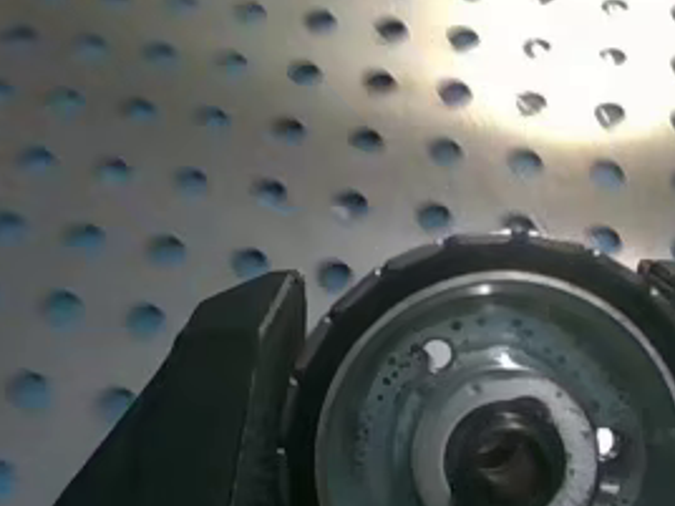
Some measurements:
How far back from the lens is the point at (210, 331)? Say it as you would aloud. four inches
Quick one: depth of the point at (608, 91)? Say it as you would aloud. eight inches
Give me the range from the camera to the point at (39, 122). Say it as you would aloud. eight inches
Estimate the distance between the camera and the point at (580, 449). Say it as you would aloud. three inches
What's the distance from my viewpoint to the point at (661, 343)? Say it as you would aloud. three inches
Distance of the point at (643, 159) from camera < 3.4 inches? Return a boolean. false
